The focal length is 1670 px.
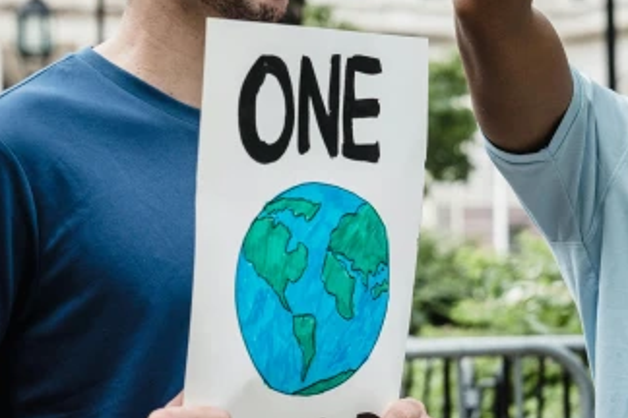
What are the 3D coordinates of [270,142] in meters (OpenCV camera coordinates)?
(-0.05, -0.08, 2.02)

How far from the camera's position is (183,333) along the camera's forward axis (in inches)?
82.2

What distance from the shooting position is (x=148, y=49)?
2.29m

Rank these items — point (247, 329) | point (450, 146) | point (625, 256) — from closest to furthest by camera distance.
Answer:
point (247, 329), point (625, 256), point (450, 146)

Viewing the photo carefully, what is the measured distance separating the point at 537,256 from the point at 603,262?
987 cm

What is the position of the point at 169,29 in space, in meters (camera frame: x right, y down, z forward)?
(-0.20, -0.25, 2.29)

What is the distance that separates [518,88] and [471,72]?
0.09m

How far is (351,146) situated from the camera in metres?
2.13

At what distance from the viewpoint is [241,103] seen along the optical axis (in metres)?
2.00

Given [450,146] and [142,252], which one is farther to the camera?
[450,146]

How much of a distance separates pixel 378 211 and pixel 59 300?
0.42 metres

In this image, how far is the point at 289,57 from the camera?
6.79 feet

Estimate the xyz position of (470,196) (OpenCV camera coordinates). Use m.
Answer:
(4.98, -0.40, 53.55)

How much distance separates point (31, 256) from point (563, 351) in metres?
3.36

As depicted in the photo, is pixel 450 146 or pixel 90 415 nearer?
pixel 90 415

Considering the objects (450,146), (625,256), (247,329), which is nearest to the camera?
(247,329)

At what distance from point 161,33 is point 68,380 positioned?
51 centimetres

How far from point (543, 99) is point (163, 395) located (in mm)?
685

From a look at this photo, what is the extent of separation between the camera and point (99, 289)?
206 centimetres

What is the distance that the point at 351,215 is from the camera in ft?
6.93

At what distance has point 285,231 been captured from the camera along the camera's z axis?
203cm

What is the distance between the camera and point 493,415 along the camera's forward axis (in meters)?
5.80
